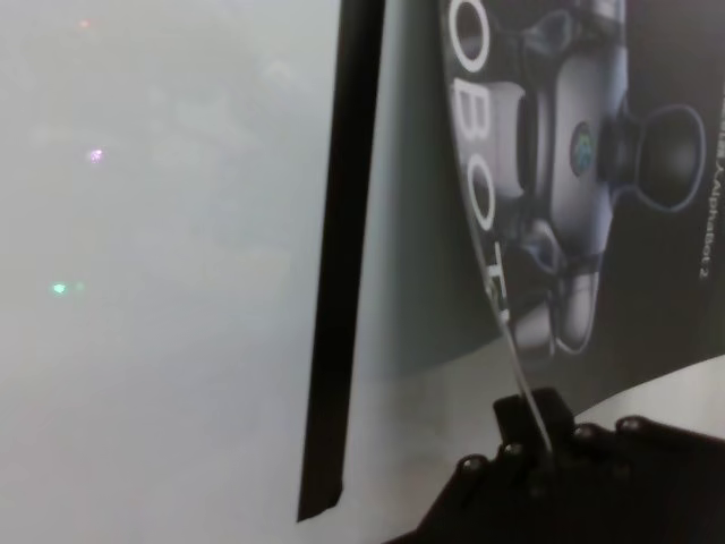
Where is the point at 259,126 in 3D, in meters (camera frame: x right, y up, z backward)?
(-0.026, 0.037, -0.157)

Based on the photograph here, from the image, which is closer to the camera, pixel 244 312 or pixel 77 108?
pixel 77 108

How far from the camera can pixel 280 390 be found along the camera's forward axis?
177 millimetres

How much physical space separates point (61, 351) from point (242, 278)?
0.139 feet

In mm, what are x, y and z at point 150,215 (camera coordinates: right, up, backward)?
(-47, 15, -146)

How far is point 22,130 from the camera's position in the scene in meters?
0.127

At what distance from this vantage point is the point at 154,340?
152mm

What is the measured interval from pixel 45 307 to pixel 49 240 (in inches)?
0.53

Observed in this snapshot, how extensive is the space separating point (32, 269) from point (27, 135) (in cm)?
2.5

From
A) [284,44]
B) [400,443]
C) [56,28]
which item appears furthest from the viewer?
[400,443]

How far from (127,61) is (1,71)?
0.023m

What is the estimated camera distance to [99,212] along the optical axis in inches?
5.47

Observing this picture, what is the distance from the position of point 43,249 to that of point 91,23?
44 mm

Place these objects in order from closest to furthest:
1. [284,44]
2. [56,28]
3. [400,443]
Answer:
[56,28] < [284,44] < [400,443]

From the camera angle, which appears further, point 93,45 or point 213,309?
point 213,309

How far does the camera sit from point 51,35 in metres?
0.127

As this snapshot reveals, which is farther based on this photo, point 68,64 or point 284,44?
point 284,44

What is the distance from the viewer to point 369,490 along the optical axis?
0.208 meters

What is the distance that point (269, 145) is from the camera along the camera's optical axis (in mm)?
160

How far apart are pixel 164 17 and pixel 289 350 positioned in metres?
0.083

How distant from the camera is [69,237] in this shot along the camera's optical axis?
0.136 metres

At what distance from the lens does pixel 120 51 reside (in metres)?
0.135

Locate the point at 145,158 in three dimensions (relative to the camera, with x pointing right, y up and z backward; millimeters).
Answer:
(-47, 26, -142)
